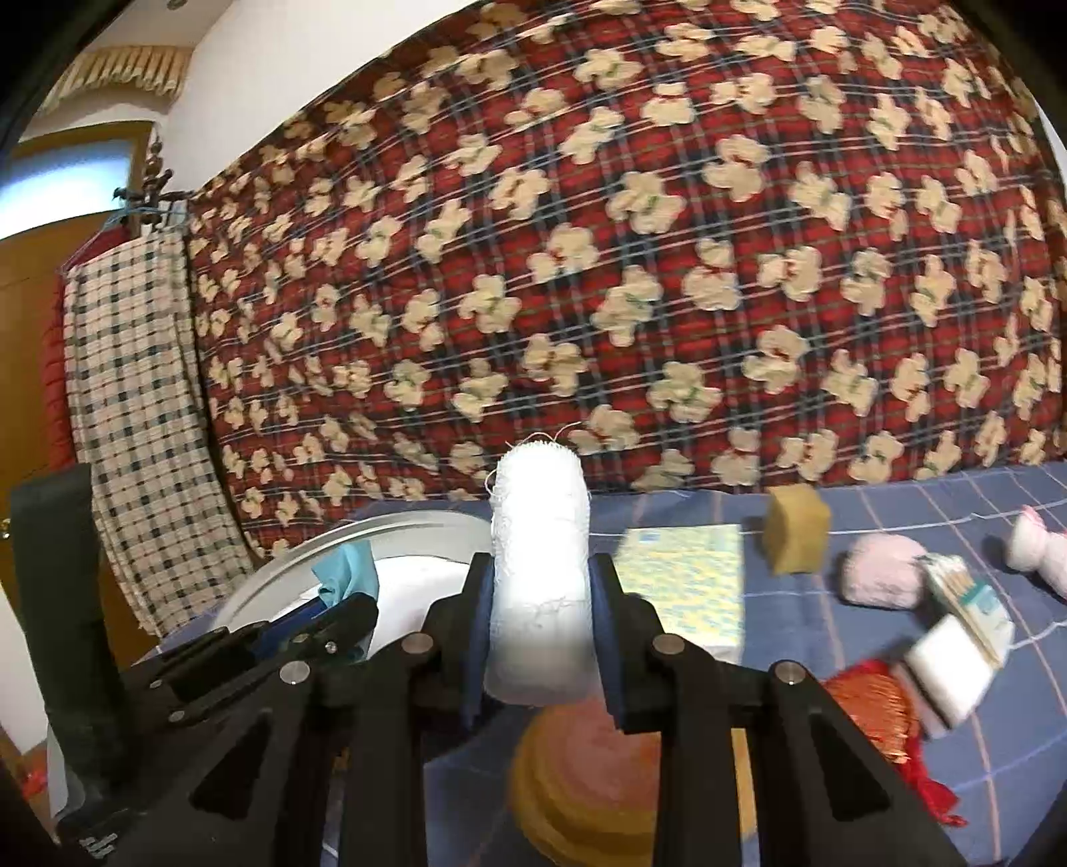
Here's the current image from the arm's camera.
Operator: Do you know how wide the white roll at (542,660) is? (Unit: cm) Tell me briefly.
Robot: Maybe 2.6 centimeters.
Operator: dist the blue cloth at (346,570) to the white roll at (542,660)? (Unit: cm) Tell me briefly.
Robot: Looks like 12.2 centimeters.
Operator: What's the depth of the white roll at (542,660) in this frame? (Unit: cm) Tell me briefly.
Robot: Looks like 9.6 centimeters.
